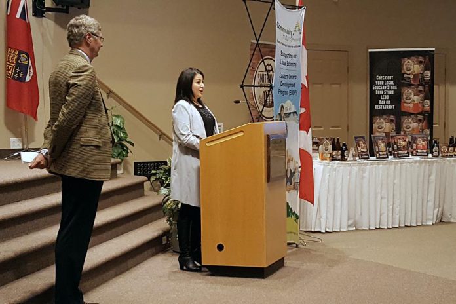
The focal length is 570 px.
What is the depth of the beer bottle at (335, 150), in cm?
562.9
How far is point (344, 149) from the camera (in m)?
5.654
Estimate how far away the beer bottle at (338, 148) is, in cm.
574.0
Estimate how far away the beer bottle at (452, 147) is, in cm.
608.6
